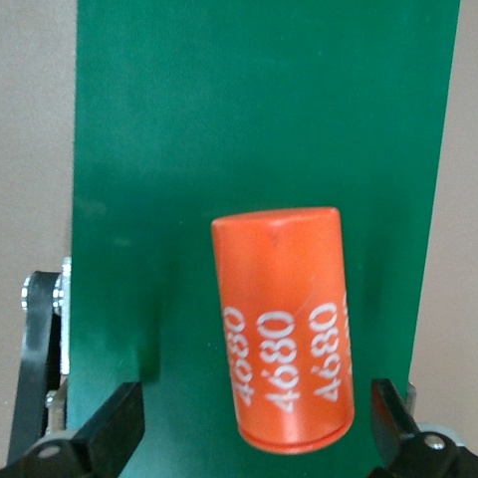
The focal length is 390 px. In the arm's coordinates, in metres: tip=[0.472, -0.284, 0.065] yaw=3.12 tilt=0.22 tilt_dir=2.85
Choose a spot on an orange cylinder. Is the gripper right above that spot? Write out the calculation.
Orange cylinder: at (283, 330)
Going straight down, the gripper lands at: (259, 389)
Gap right in the picture ≈ 0.003 m
Gap up in the picture ≈ 0.041 m
Picture right, in the arm's axes = (cos(yaw), sin(yaw)) = (cos(3.12), sin(3.12)) = (-1.000, 0.022)
Picture up, in the arm's axes = (-sin(yaw), cos(yaw)) = (-0.022, -1.000)
Move = gap right · picture right + gap up · picture up = 0.003 · (-1.000, 0.022) + 0.041 · (-0.022, -1.000) = (-0.004, -0.041) m
Goal = tip + move = (0.472, -0.284) + (-0.004, -0.041) = (0.468, -0.325) m
Length of the move = √((-0.004)² + (-0.041)²) = 0.041 m
Lined up (within 0.02 m)? 0.041 ≥ 0.02, so no
